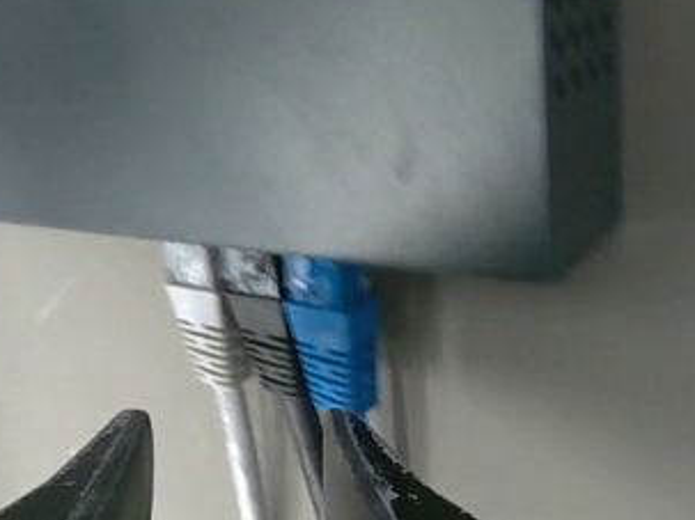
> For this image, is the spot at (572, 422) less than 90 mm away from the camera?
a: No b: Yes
a
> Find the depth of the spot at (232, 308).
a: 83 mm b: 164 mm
b
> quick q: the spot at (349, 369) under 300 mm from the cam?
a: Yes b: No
a
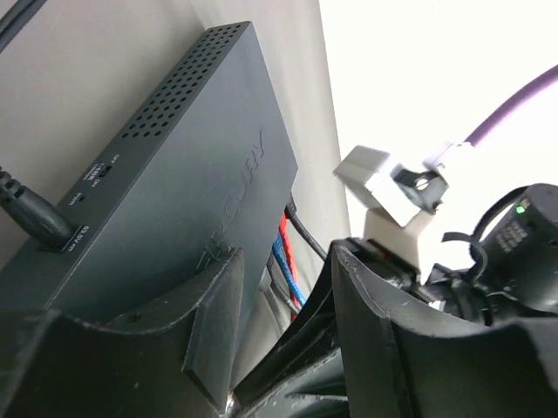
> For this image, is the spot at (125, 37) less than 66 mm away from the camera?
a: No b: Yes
a
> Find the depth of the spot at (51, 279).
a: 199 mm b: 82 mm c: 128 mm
b
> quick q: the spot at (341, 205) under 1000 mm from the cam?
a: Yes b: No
a
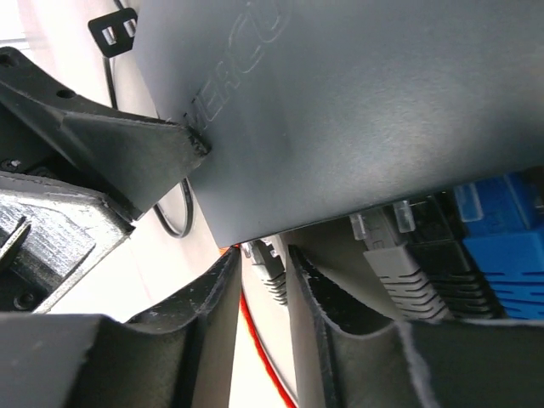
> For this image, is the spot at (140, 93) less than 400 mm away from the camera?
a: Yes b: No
a
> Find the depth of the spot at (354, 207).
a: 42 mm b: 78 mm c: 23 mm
b
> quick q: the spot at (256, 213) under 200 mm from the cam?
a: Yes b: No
a
